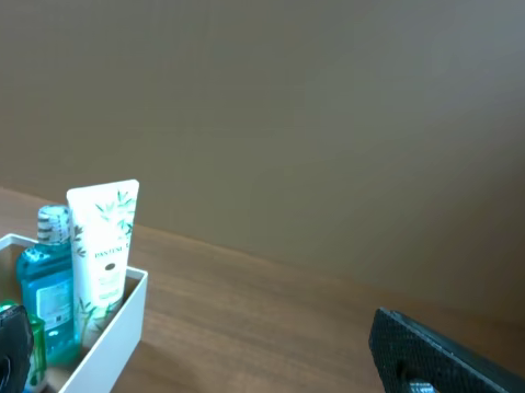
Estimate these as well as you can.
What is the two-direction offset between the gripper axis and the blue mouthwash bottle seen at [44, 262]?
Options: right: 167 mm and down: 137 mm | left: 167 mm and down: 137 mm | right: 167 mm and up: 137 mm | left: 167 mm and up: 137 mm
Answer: left: 167 mm and down: 137 mm
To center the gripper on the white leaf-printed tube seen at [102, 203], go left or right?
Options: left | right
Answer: left
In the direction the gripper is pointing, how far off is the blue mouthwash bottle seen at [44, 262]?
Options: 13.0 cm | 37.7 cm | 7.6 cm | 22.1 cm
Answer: 22.1 cm
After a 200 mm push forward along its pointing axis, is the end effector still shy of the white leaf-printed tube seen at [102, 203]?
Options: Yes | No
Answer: Yes
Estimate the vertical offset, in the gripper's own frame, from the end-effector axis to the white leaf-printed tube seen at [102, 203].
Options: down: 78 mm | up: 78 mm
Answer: down: 78 mm
